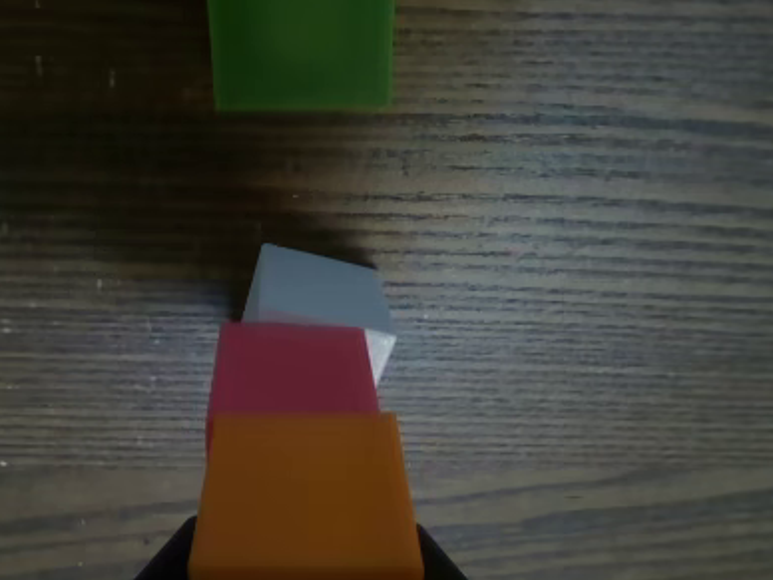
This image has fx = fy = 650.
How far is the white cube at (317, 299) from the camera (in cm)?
12.5
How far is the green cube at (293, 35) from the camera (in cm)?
8.9
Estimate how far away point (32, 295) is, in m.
0.140
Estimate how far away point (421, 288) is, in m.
0.141
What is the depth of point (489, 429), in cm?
16.3
